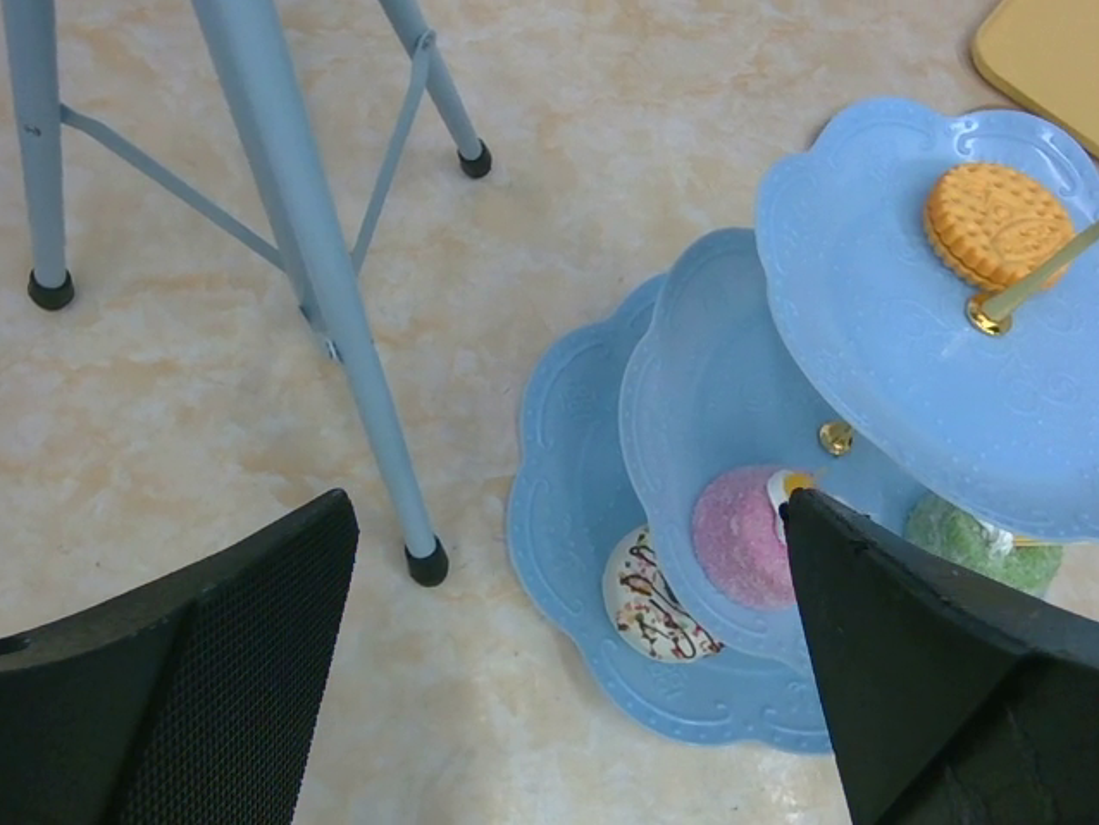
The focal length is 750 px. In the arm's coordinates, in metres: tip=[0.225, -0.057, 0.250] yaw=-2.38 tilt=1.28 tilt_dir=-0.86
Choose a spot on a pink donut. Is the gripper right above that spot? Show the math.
Pink donut: at (732, 527)
Where the gripper would land: (498, 641)
Offset right in the image ≈ 0.076 m
Offset up in the image ≈ 0.027 m
Image right, in the arm's axes = (cos(yaw), sin(yaw)) = (cos(-2.38), sin(-2.38)) = (-0.724, -0.690)
Image up, in the arm's axes = (-sin(yaw), cos(yaw)) = (0.690, -0.724)
Move = offset right × image right + offset up × image up = 0.076 × (-0.724, -0.690) + 0.027 × (0.690, -0.724) = (-0.036, -0.072) m
Goal = tip + move = (0.225, -0.057) + (-0.036, -0.072) = (0.189, -0.129) m
Distance to move = √((-0.036)² + (-0.072)²) = 0.080 m
Lined up (within 0.02 m)? 0.080 ≥ 0.02, so no
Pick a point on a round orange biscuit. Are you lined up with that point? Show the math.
Round orange biscuit: at (996, 221)
Where the gripper would land: (498, 641)
Offset right in the image ≈ 0.134 m
Offset up in the image ≈ 0.102 m
Image right, in the arm's axes = (cos(yaw), sin(yaw)) = (cos(-2.38), sin(-2.38)) = (-0.724, -0.690)
Image up, in the arm's axes = (-sin(yaw), cos(yaw)) = (0.690, -0.724)
Move = offset right × image right + offset up × image up = 0.134 × (-0.724, -0.690) + 0.102 × (0.690, -0.724) = (-0.027, -0.166) m
Goal = tip + move = (0.225, -0.057) + (-0.027, -0.166) = (0.198, -0.223) m
Distance to move = √((-0.027)² + (-0.166)²) = 0.168 m
Lined up (within 0.02 m)? 0.168 ≥ 0.02, so no
